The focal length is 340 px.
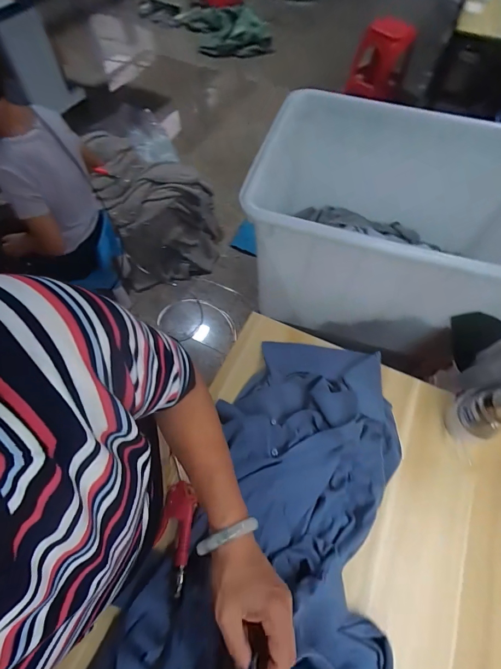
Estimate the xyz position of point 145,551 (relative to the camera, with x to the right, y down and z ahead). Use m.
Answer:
(-0.174, 0.359, 0.558)

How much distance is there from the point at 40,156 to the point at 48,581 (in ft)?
3.75

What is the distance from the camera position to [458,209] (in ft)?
4.81

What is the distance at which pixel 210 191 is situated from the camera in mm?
1705

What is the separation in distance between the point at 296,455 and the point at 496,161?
55.20 inches

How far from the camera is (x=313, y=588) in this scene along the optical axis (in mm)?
460

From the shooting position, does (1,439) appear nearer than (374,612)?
Yes

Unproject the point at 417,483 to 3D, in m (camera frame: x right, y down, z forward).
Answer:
(0.318, 0.282, 0.640)

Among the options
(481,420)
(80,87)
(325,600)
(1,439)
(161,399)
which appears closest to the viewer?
(1,439)

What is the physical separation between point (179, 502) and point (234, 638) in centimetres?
28.7

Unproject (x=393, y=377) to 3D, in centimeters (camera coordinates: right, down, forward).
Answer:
(31.5, 9.5, 74.2)

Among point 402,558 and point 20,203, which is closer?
point 402,558

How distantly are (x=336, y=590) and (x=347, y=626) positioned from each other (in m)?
0.05

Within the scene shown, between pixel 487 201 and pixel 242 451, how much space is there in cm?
146.9

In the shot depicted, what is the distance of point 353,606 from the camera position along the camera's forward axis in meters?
0.54

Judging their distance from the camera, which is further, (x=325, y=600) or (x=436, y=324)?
(x=436, y=324)

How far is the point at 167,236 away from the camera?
1.59 m

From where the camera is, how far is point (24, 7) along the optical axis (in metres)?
1.49

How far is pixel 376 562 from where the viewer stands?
570 mm

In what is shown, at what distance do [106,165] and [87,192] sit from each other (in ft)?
1.94

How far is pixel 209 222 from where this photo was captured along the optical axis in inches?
68.72

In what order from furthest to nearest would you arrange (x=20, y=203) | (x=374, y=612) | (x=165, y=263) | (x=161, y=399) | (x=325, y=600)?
(x=165, y=263), (x=20, y=203), (x=374, y=612), (x=325, y=600), (x=161, y=399)

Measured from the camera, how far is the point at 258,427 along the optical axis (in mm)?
626
